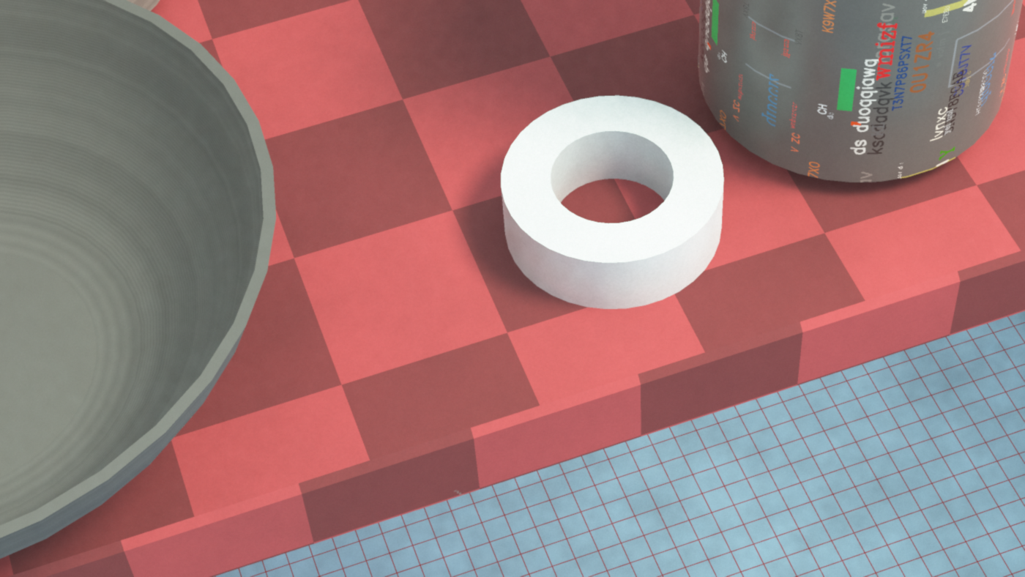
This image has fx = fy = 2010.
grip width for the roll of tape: 5.6 centimeters.
